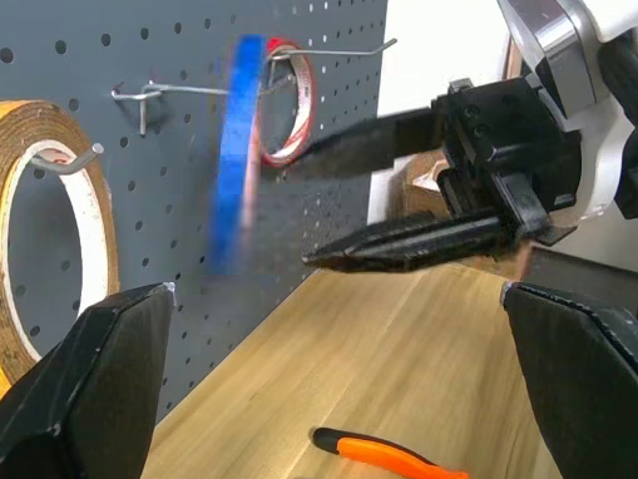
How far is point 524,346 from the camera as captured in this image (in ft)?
0.33

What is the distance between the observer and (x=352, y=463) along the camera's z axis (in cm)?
32.0

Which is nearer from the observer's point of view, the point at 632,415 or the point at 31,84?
the point at 632,415

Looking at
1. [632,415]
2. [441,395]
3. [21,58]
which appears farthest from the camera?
[441,395]

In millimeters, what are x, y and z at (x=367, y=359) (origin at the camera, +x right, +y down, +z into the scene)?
(39, 98, 402)

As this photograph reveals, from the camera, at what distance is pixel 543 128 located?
19.3cm

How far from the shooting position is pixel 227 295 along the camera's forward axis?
0.39 meters

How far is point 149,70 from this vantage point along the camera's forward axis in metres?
0.26

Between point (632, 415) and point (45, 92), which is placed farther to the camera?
point (45, 92)

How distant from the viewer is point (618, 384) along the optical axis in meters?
0.07

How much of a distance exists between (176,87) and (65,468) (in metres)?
0.25

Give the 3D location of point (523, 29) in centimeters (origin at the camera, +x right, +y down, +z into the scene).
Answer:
(6.4, -6.6, 15.9)

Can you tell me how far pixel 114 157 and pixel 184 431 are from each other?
0.20 metres

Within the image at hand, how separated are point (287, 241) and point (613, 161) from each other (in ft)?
1.05

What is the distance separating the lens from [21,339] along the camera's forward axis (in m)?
0.13

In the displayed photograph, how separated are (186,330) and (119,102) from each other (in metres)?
0.17

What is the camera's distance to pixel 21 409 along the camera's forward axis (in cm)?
6.0

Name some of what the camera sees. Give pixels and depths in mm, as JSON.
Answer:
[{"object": "metal hook", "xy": [182, 90], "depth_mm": 285}]
